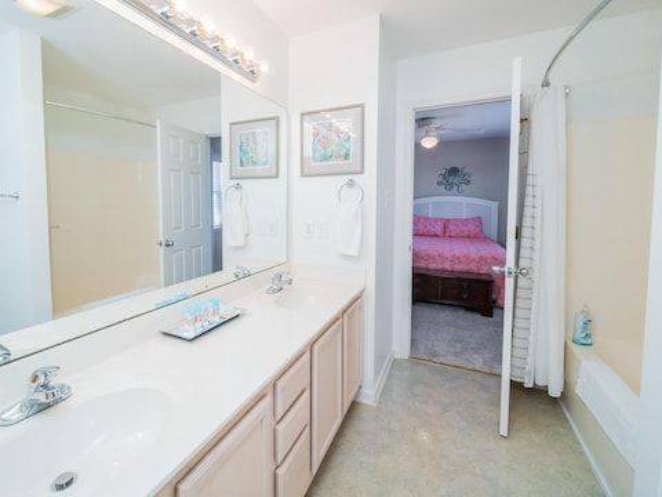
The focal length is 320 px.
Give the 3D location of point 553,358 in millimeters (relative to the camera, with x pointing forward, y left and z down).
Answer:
(2194, -1372, 689)

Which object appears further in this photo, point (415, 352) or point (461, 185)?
point (461, 185)

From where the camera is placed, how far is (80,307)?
38.8 inches

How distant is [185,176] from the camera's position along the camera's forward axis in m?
1.46

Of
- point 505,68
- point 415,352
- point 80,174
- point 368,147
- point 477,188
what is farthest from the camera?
point 477,188

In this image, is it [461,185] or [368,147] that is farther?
[461,185]

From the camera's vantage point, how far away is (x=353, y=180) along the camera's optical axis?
213cm

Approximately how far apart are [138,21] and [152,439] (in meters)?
1.43

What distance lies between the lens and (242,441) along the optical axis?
2.77 ft

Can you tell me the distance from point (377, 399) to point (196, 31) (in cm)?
231

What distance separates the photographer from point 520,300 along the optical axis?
228cm

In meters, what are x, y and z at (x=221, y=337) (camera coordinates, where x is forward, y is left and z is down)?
(1.23, 0.44, 0.35)

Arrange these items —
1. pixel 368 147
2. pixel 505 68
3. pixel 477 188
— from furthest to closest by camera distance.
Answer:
1. pixel 477 188
2. pixel 505 68
3. pixel 368 147

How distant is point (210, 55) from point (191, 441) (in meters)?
1.60

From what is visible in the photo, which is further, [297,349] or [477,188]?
[477,188]

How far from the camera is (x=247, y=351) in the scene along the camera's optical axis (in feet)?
3.68

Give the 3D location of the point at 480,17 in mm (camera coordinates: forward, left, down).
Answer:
(2146, -916, -1447)

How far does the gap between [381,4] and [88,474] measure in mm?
2426

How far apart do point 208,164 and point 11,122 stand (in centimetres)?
88

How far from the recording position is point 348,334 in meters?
1.81

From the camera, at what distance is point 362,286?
2128 millimetres

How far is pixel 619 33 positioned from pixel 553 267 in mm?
1549

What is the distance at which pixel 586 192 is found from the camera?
2356 millimetres
